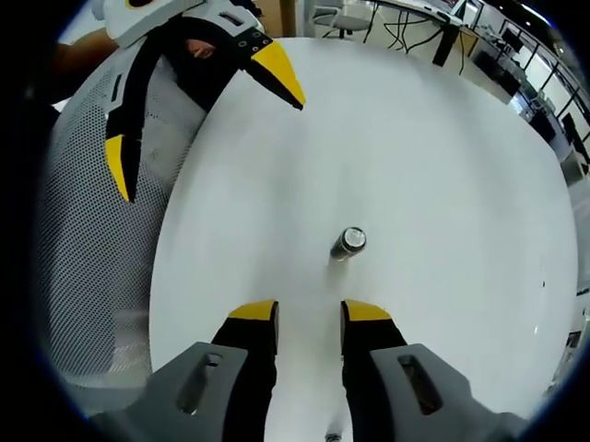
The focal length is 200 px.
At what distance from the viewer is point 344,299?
14.7cm

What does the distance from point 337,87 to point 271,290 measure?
0.267 metres

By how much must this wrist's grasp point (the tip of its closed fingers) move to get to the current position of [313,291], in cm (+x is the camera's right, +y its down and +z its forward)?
(0.5, -0.2, 2.5)

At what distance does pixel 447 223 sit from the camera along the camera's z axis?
162 millimetres

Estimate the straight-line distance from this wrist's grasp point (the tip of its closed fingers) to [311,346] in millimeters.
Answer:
45

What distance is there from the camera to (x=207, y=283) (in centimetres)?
15.4

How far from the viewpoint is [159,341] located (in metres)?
0.133

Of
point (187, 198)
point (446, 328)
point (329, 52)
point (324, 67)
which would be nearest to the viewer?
point (446, 328)

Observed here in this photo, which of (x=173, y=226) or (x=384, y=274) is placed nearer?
(x=384, y=274)

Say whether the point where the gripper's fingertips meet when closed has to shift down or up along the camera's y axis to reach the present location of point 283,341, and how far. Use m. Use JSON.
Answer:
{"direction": "down", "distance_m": 0.039}

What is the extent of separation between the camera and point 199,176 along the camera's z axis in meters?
0.189

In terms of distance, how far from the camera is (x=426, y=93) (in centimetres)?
23.1

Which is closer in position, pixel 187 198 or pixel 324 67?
pixel 187 198

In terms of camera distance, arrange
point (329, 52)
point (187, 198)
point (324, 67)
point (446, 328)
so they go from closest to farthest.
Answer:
1. point (446, 328)
2. point (187, 198)
3. point (324, 67)
4. point (329, 52)

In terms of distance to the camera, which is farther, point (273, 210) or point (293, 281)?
point (273, 210)

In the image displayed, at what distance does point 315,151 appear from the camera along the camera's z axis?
0.192 meters

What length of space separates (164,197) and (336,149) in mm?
214

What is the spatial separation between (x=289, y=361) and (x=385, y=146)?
23.1cm

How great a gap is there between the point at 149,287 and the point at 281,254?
17.8cm

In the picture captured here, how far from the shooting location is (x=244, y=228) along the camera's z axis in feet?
0.554

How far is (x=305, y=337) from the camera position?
13.8cm

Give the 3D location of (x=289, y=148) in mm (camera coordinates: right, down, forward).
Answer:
(-14, -72, 194)

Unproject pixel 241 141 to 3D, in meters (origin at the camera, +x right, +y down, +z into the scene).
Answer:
(-0.069, -0.086, 0.201)

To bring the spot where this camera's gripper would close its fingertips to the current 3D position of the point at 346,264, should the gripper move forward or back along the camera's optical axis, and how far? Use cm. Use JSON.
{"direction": "forward", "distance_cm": 3.0}

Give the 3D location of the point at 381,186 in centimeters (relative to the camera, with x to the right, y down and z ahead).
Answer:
(7.6, -3.1, 17.7)

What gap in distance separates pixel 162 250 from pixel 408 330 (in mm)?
251

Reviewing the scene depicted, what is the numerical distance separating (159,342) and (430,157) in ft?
1.215
